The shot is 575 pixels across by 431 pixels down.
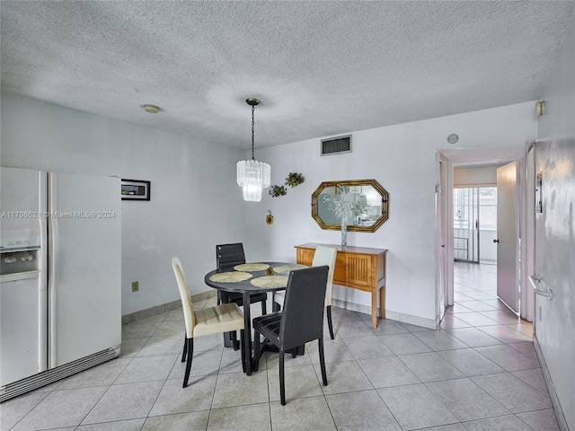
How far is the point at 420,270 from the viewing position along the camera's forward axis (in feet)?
10.8

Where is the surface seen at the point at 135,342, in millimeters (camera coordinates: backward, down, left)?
(-2889, 1307, 1566)

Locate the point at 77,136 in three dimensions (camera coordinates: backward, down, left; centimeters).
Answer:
(-294, -83, 220)

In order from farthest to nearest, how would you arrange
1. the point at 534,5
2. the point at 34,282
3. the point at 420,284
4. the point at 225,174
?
the point at 225,174
the point at 420,284
the point at 34,282
the point at 534,5

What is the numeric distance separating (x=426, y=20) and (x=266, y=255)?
150 inches

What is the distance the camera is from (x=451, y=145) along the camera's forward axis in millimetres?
3098

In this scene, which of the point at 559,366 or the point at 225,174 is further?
the point at 225,174

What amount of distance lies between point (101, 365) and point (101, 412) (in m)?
0.69

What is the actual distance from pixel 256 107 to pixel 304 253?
6.39 feet

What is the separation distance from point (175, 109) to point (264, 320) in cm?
228

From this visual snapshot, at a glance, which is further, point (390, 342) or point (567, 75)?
point (390, 342)

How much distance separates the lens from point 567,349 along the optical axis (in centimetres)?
158

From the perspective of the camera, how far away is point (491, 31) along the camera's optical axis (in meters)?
1.65

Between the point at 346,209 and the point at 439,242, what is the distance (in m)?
1.20

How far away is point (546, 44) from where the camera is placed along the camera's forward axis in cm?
177

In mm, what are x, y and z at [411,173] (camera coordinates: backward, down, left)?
(-3354, -499, -1485)

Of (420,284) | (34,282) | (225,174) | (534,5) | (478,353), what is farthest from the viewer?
(225,174)

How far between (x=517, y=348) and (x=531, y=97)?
2.37m

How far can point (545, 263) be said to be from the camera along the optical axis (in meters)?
2.13

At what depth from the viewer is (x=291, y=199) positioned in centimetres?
445

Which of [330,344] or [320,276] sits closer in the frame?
[320,276]

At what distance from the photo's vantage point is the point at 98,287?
248 cm

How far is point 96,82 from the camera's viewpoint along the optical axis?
2.29 meters
